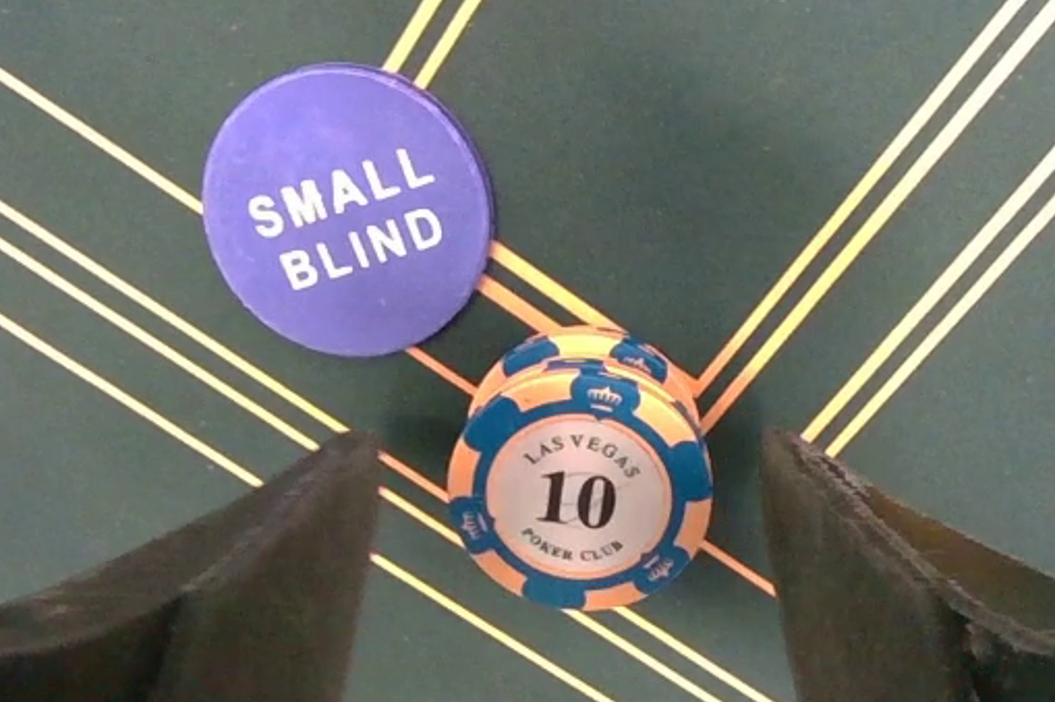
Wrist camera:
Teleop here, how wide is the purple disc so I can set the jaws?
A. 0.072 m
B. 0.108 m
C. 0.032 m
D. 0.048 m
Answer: D
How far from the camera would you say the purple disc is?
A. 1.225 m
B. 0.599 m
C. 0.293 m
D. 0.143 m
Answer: D
